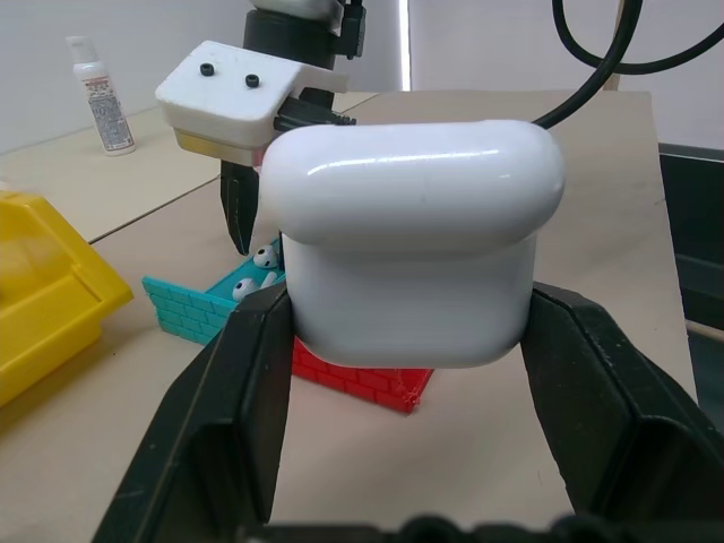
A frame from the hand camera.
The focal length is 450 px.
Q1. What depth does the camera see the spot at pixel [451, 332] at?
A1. 8.7 cm

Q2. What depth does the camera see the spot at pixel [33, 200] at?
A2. 20.4 cm

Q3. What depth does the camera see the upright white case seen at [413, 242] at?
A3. 7.4 cm

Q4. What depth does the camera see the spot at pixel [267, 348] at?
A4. 7.3 cm

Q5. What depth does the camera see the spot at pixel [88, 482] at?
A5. 15.6 cm

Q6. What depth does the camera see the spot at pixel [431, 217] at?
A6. 7.1 cm

